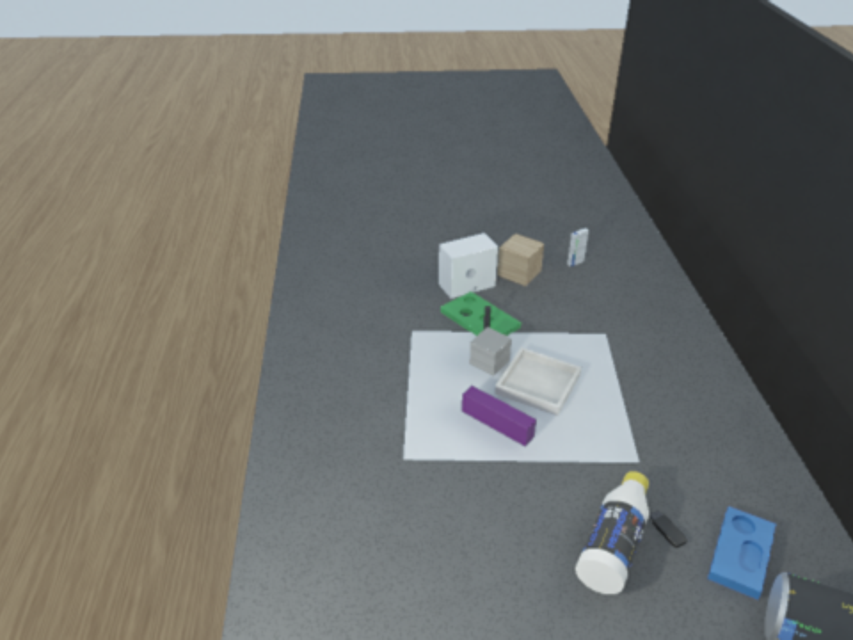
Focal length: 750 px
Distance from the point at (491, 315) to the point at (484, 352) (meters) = 0.13
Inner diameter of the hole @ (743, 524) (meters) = 0.03
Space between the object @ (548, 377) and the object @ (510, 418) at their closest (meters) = 0.04
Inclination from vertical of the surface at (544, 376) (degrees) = 89
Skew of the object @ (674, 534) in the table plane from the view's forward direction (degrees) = 27
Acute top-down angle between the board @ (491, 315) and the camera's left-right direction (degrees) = 49
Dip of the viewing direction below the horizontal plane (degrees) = 38
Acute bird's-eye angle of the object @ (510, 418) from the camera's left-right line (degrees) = 39
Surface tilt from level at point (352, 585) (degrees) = 0
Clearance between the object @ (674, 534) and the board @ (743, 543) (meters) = 0.03
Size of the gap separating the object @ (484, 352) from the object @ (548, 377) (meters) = 0.01
